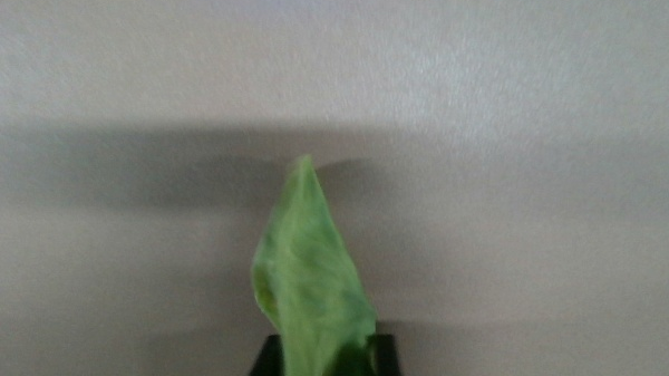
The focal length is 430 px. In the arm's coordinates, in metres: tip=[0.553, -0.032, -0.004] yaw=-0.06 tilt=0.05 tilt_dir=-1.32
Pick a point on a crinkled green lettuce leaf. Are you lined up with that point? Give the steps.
Crinkled green lettuce leaf: at (306, 280)
Spot straight below the gripper: (331, 356)
Gap right in the image ≈ -0.005 m
Gap up in the image ≈ 0.041 m
Image right, in the arm's axes = (cos(yaw), sin(yaw)) = (cos(-0.06), sin(-0.06)) = (0.998, -0.060)
Image up, in the arm's axes = (-sin(yaw), cos(yaw)) = (0.060, 0.998)
Move = gap right × image right + gap up × image up = -0.005 × (0.998, -0.060) + 0.041 × (0.060, 0.998) = (-0.003, 0.041) m
New position = tip + move = (0.553, -0.032) + (-0.003, 0.041) = (0.550, 0.009) m
Length of the move = √((-0.003)² + 0.041²) = 0.041 m
Lined up (within 0.02 m)? 0.041 ≥ 0.02, so no
